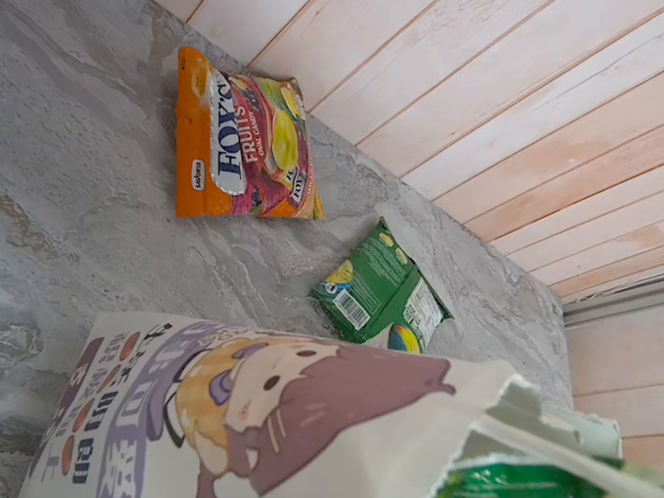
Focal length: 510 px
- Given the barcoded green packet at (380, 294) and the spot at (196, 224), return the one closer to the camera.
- the spot at (196, 224)
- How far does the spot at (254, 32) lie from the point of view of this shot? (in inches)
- approx. 18.8 in
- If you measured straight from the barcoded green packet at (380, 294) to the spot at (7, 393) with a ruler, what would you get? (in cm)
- approx. 31.7 cm
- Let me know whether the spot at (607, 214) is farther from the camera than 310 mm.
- yes
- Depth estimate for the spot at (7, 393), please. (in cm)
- approx. 28.8 cm
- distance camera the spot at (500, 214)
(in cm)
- approx. 69.7 cm
